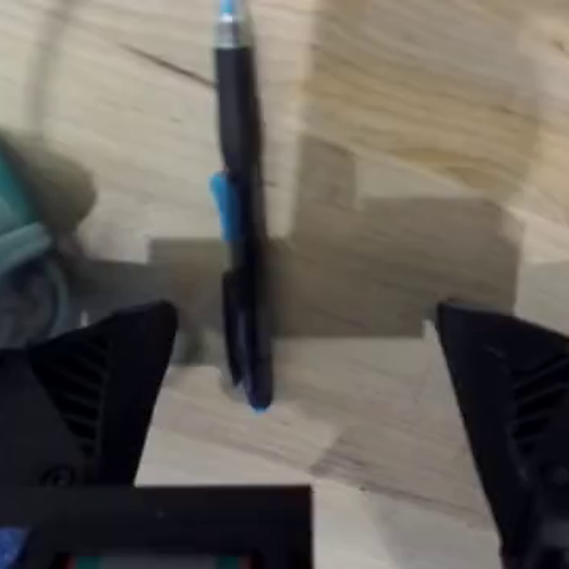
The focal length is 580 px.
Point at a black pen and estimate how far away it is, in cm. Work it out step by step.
Location: (241, 204)
Endpoints: (220, 206), (263, 204)
Apparent span = √((263 - 220)² + (206 - 204)²) = 43 px
Actual span ≈ 1.4 cm
Distance = focal length · actual span / apparent span = 580 · 1.4 / 43 = 18.9 cm
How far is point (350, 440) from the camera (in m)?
0.24
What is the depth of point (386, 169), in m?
0.18
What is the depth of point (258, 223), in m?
0.19
